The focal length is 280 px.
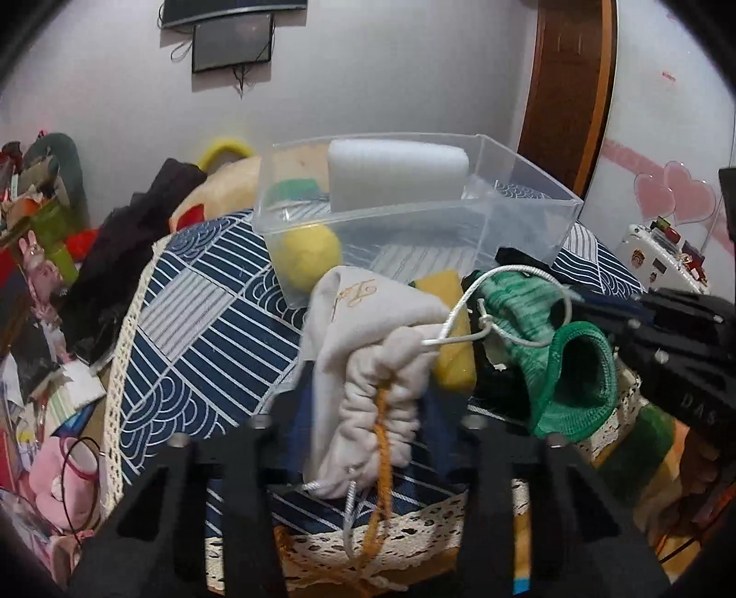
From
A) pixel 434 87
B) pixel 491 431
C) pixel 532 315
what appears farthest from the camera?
pixel 434 87

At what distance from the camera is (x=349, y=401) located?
0.324 ft

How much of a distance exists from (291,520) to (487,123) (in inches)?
91.33

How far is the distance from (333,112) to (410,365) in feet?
5.32

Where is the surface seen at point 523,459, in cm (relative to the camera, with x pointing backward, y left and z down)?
(-6.2, -4.4, 4.6)

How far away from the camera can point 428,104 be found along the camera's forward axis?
4.815ft

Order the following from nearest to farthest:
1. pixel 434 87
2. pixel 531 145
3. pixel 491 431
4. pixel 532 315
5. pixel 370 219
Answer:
1. pixel 491 431
2. pixel 532 315
3. pixel 370 219
4. pixel 434 87
5. pixel 531 145

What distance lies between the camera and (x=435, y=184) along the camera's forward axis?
20.9 cm

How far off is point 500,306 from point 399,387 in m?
0.08

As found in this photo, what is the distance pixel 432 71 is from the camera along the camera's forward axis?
4.296 ft

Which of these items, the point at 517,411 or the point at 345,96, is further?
the point at 345,96

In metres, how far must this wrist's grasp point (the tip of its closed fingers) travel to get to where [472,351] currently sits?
0.05

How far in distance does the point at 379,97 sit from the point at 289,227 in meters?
1.65

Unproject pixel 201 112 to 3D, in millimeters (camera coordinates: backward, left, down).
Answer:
(-1009, 842, -930)

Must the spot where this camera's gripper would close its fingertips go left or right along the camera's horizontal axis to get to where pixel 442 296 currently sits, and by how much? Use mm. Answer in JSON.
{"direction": "right", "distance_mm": 41}

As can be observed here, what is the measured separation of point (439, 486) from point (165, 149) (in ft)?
5.46

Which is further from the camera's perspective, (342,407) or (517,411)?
(517,411)

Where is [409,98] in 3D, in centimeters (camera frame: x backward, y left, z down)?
(-140.2, -24.5, -120.9)

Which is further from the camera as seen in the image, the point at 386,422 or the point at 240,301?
the point at 240,301

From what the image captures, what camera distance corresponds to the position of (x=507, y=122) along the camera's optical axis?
1743 mm

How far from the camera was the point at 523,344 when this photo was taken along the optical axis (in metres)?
0.12

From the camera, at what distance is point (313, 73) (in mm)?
1118

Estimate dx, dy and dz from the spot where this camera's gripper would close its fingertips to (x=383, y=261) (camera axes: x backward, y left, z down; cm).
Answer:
(-4.6, -0.9, -5.7)

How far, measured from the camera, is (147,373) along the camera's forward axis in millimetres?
147

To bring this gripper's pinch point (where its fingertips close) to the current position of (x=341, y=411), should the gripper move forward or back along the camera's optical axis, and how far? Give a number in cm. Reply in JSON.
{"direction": "back", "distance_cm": 3.1}

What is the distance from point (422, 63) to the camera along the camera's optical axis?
4.112 ft
